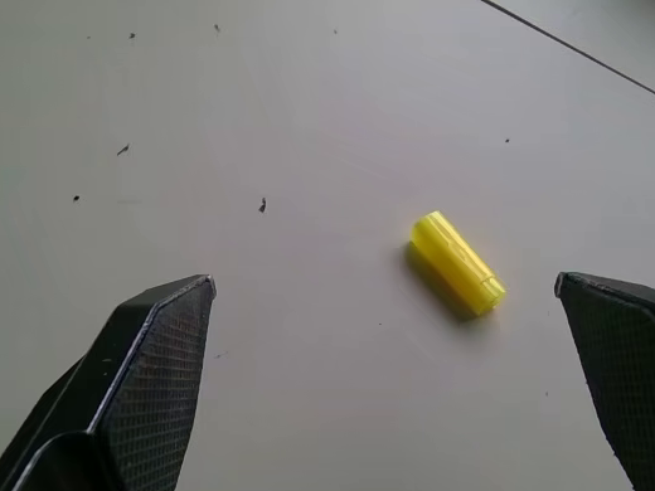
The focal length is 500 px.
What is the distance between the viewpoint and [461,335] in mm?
155

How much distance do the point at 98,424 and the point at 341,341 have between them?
3.94 inches

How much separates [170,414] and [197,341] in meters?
0.020

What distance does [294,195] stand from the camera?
0.180 meters

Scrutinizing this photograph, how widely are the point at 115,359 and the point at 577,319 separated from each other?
84 millimetres

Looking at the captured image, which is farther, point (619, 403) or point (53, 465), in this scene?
point (619, 403)

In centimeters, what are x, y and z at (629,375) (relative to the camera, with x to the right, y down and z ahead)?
(4.8, 2.1, 7.8)

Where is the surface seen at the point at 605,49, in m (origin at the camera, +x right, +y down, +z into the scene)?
(0.133, -0.094, 0.244)

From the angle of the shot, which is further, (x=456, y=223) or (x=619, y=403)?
(x=456, y=223)

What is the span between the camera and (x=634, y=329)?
0.253 ft

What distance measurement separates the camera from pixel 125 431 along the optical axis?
6.0 cm

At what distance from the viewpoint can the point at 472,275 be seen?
0.159m

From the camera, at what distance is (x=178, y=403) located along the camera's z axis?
0.255ft

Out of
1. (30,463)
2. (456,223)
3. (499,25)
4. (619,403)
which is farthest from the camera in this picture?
(499,25)

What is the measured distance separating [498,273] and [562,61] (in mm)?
130

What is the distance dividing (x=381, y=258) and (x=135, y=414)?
116 millimetres

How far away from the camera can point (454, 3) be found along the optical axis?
260 millimetres

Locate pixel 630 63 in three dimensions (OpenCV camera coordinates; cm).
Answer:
(14.2, -8.5, 23.9)

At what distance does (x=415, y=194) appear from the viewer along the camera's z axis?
0.185 meters

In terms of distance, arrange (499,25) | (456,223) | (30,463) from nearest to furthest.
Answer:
1. (30,463)
2. (456,223)
3. (499,25)

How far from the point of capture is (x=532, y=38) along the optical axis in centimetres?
24.6
